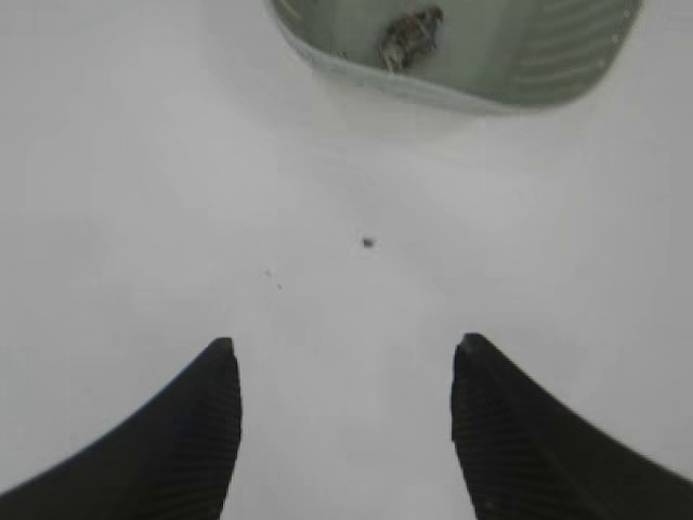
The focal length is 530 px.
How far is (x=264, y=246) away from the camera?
11.97 inches

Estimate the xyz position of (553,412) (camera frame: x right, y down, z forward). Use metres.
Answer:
(0.033, 0.027, 0.085)

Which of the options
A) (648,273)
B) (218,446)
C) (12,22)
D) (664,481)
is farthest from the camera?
(648,273)

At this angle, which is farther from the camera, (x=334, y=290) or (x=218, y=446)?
(x=334, y=290)

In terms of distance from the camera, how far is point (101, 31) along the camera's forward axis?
0.290m

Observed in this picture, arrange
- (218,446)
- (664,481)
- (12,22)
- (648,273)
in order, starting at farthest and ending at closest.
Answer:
1. (648,273)
2. (12,22)
3. (218,446)
4. (664,481)

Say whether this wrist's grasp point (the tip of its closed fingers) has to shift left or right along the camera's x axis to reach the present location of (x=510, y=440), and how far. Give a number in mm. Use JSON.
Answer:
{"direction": "right", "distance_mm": 27}

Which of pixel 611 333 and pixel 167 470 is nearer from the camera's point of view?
pixel 167 470

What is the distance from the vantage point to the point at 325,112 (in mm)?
299

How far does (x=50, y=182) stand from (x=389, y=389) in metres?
0.224

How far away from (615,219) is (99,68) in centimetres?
30.3

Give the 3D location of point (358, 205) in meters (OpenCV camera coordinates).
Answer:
(0.006, -0.020, 0.305)

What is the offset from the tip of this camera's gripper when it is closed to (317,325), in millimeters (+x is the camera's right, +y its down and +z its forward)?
(-17, 25, 188)

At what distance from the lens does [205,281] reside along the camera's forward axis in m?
0.304

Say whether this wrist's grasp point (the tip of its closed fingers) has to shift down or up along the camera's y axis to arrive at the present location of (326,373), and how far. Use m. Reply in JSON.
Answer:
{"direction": "down", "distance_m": 0.053}

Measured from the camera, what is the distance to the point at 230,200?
301 millimetres

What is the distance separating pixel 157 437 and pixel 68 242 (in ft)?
0.839

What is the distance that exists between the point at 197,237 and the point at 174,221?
0.015 meters

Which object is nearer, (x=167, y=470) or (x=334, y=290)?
(x=167, y=470)

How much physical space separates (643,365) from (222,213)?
0.264m

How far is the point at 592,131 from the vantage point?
1.003 ft

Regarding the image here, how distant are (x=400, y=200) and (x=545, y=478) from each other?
240mm

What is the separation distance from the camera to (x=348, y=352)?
1.022ft

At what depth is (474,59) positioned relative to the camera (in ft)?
0.979

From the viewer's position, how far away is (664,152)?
12.14 inches

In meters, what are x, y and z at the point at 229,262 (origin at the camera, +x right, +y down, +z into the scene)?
(-0.068, 0.013, 0.304)

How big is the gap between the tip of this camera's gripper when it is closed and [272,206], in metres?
0.191
